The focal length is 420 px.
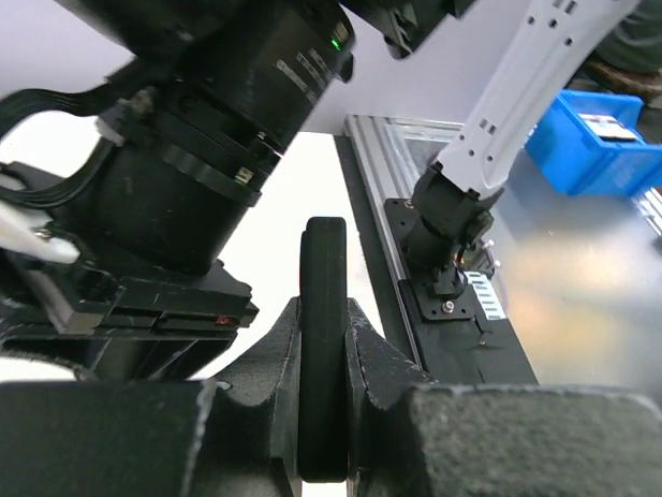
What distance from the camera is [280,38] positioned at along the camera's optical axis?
0.437 ft

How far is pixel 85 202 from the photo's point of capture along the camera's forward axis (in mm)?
135

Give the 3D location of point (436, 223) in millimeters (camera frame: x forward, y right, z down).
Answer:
(471, 117, -27)

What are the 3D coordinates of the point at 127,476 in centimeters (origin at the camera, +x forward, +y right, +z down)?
(3.0, -1.5, 1.6)

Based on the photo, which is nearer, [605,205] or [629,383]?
[629,383]

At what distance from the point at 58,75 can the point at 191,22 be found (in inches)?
24.71

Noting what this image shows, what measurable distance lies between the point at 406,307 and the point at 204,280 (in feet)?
1.242

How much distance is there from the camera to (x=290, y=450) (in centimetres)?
7.9

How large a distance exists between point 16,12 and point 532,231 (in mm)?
770

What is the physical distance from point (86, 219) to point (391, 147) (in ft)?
2.041

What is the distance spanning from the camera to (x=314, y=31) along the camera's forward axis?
0.138m

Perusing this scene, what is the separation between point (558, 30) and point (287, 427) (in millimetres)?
368

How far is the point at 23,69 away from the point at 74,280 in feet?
2.103

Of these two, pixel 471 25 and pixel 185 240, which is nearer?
pixel 185 240

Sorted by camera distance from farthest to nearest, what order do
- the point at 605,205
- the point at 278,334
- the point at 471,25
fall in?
the point at 605,205
the point at 471,25
the point at 278,334

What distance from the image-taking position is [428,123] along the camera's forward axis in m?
0.769

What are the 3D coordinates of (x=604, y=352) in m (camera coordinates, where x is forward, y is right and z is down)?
(0.531, 0.350, 0.133)

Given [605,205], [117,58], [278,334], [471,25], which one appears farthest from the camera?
[605,205]

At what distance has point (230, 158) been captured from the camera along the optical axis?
0.140 m

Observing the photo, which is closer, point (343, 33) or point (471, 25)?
point (343, 33)

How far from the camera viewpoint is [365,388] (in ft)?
0.237

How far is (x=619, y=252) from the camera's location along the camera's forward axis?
66.9 centimetres

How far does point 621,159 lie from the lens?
678mm
